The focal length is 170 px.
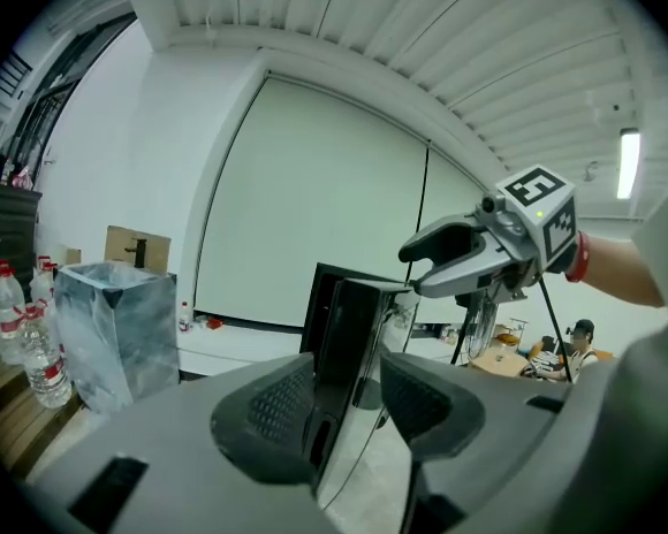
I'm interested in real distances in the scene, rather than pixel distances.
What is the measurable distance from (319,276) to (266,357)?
86.9cm

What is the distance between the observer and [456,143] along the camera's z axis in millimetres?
1417

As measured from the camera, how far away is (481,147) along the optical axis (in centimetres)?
146.4

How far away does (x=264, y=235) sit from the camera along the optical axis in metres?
1.22

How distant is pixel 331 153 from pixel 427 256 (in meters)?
1.41

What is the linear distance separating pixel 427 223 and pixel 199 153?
1991 millimetres

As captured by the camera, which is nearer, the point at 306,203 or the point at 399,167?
the point at 306,203

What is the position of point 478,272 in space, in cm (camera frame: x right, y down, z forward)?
(13.7, 0.5, 13.5)

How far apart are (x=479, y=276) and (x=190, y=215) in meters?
1.33

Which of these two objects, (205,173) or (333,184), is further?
(333,184)

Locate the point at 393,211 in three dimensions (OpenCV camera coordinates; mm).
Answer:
(529, -506, 1470)

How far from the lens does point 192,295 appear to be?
1092mm

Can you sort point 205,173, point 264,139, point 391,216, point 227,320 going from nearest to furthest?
point 205,173 < point 264,139 < point 227,320 < point 391,216

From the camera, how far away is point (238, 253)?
1184mm

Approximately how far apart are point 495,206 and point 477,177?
8.756 feet

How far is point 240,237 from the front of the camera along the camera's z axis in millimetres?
1175

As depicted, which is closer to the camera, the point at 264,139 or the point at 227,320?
the point at 264,139

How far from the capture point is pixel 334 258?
1371mm

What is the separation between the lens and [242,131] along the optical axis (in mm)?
1076

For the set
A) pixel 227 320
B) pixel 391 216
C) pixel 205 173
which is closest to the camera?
pixel 205 173

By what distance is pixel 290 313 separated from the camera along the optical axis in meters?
1.32

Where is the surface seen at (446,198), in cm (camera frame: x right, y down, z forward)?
(125.3, -77.9, 166.0)

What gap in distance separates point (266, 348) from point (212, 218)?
1.02 m
